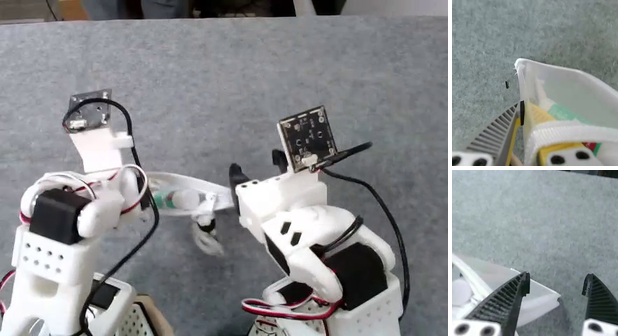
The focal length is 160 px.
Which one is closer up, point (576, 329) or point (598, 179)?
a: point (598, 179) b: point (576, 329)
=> b
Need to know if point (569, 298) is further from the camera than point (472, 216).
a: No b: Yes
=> a
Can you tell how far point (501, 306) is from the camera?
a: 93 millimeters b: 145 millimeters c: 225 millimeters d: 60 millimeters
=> a
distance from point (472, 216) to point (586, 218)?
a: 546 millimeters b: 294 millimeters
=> b
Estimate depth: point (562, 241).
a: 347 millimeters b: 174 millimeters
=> a
